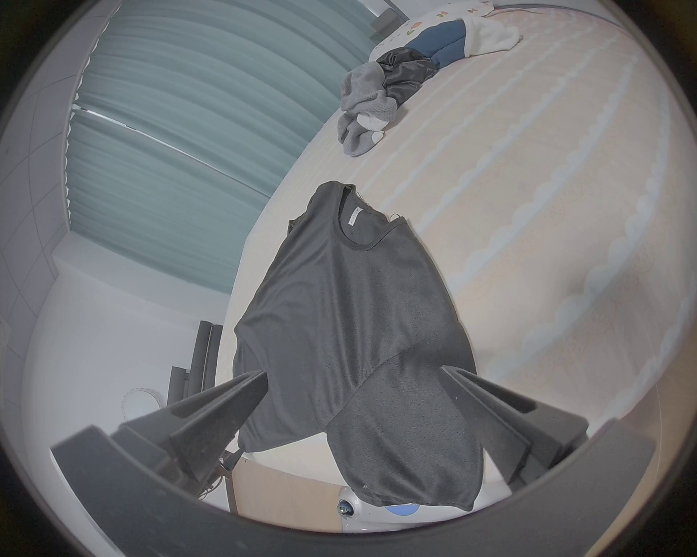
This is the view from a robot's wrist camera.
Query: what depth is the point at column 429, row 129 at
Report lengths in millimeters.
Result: 234 millimeters
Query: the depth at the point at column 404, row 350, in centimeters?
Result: 15.9 centimeters
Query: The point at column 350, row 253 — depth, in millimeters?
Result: 266 millimeters
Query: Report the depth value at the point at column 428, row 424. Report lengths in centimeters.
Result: 11.7 centimeters
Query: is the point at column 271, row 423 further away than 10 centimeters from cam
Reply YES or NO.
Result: YES
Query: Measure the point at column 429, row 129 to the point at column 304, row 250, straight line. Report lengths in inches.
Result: 12.7 inches
